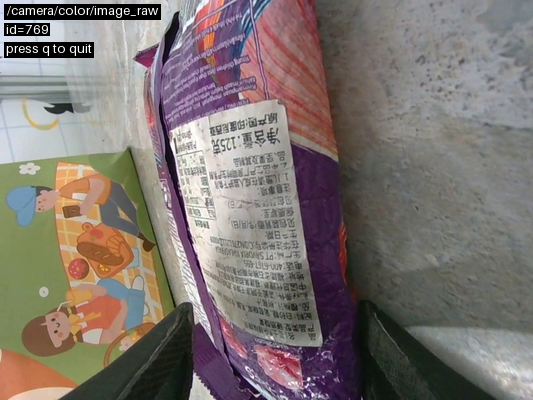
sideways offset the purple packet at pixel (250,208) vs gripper Best guess: 0.7 cm left.
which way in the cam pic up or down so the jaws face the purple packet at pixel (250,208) Shift up.
